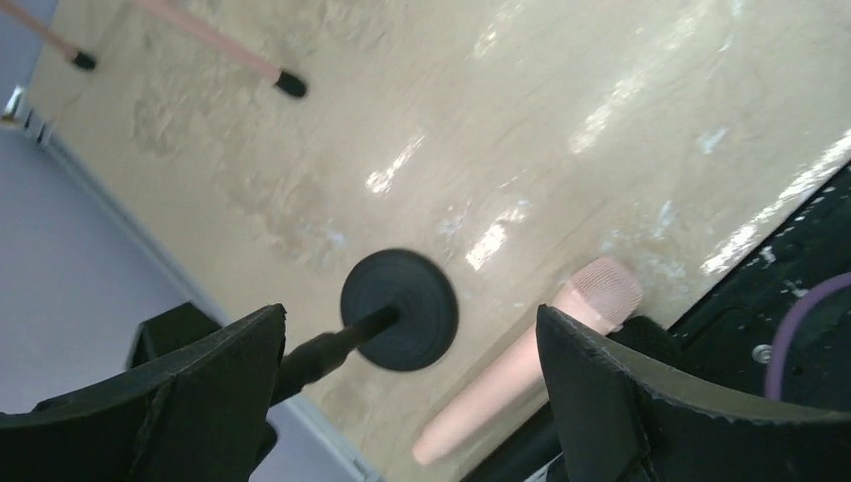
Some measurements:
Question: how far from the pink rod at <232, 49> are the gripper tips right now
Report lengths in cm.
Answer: Looks like 31.5 cm.

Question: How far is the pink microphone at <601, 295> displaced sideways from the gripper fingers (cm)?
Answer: Looks like 12.2 cm right.

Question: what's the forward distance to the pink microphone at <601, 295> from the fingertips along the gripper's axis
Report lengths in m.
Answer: About 0.085 m, forward only.

